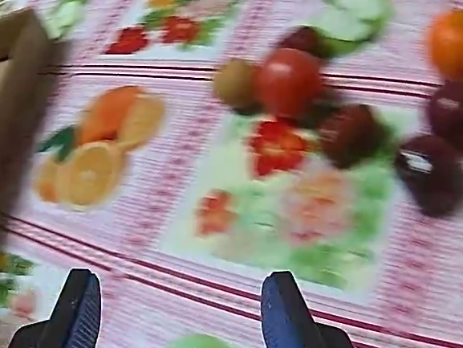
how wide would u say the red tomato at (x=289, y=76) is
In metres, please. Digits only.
0.031

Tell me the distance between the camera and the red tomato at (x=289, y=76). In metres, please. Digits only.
0.218

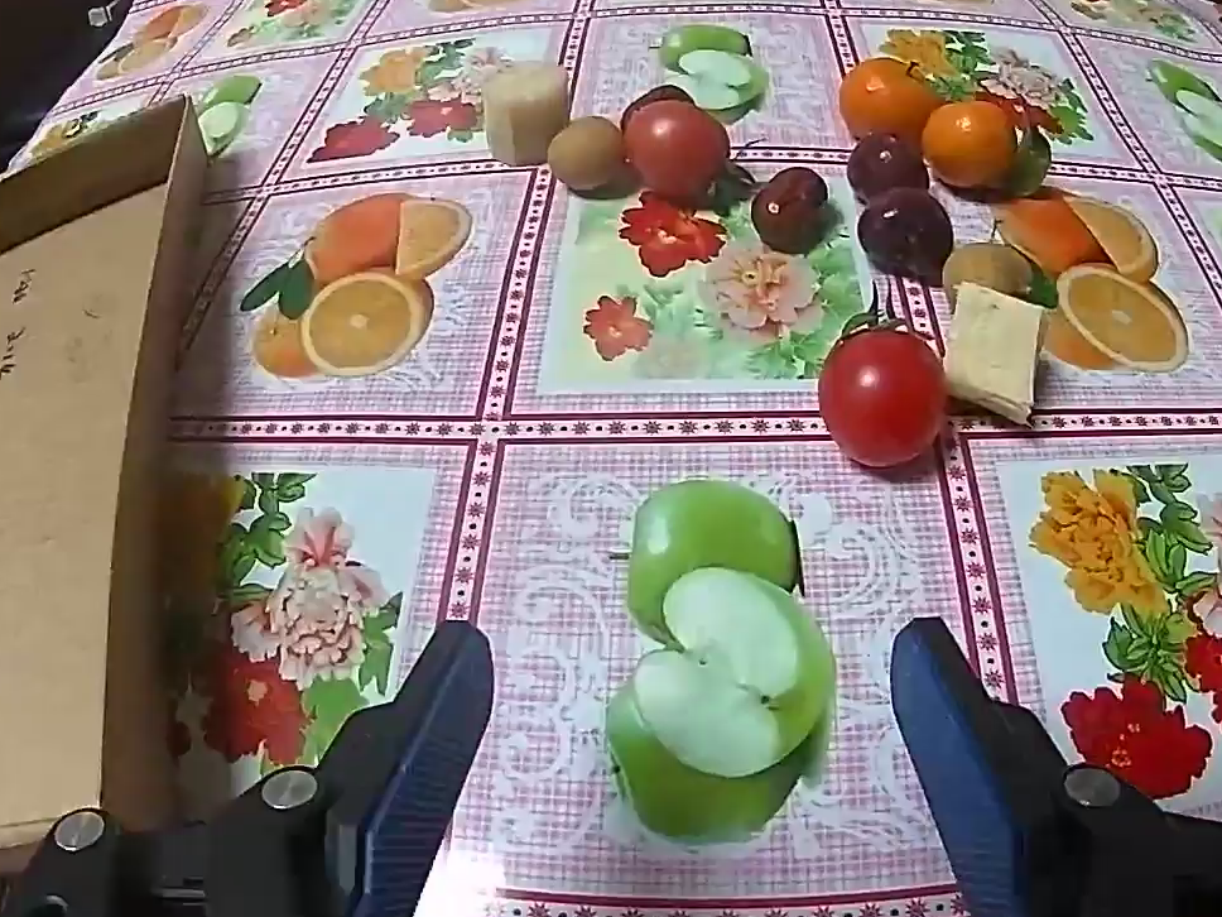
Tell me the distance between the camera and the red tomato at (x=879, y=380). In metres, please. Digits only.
0.177

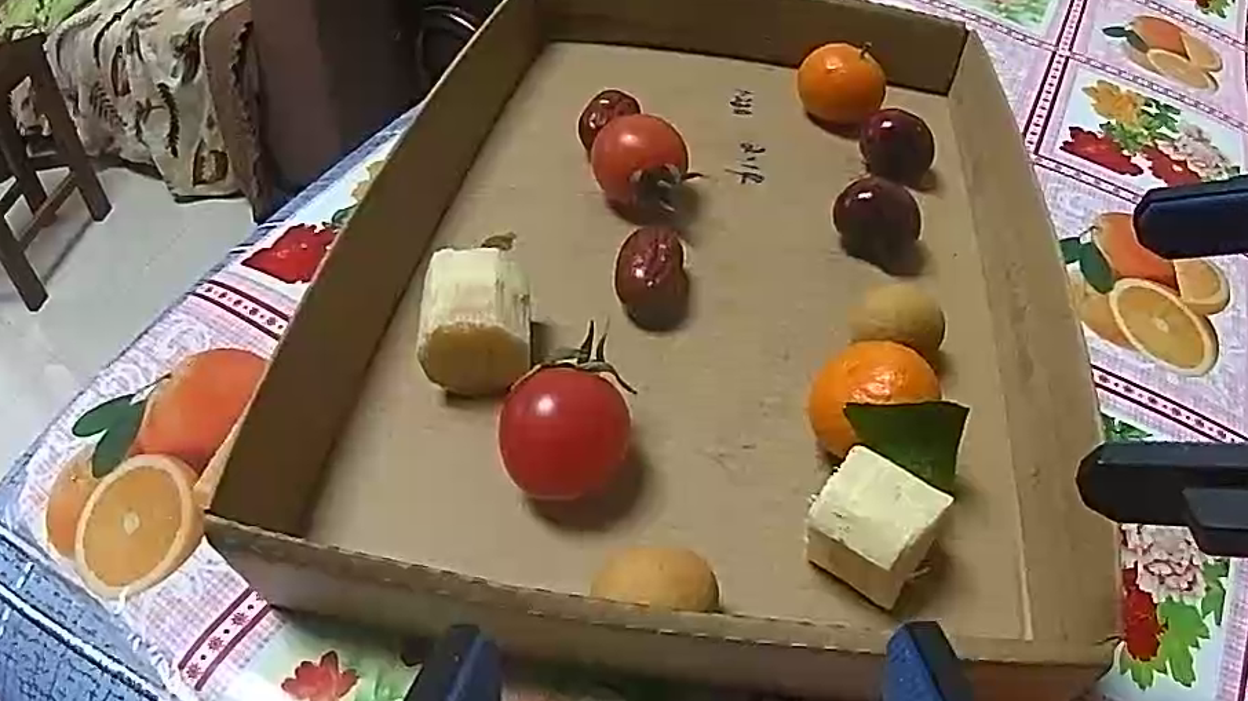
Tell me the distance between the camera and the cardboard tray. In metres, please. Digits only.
0.211

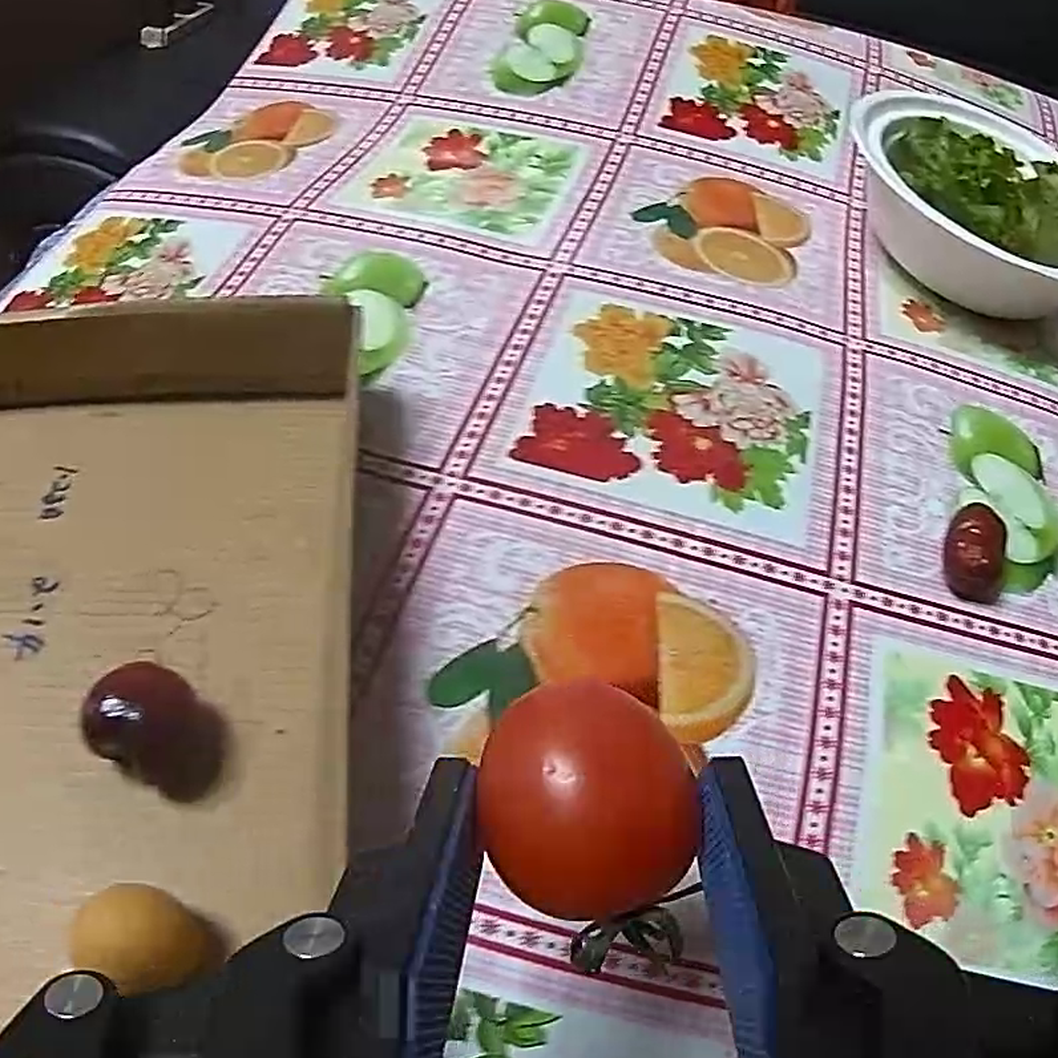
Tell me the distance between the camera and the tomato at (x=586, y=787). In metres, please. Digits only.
0.105

